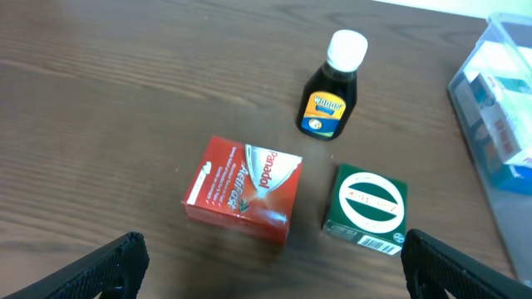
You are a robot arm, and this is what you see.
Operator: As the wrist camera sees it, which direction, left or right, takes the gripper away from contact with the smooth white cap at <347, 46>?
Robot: left
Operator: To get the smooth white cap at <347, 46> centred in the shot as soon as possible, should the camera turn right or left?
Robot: right
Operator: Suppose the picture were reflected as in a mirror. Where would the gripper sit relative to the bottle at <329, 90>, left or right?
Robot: right
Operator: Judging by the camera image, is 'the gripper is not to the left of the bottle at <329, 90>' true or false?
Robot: false
